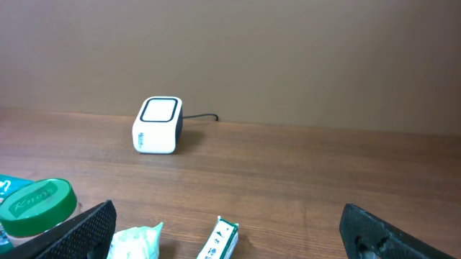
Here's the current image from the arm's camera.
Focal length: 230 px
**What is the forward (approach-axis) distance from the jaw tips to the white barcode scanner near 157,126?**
0.36 metres

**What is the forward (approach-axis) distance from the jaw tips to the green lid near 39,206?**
0.11 metres

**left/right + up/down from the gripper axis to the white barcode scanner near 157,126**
Left by 0.15 metres, down by 0.12 metres

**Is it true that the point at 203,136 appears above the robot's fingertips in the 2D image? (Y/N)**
Y

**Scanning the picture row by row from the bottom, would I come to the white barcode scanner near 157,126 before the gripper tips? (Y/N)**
N

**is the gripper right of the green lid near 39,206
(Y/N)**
Y

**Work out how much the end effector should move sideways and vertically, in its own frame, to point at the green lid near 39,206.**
Left by 0.20 metres, down by 0.10 metres

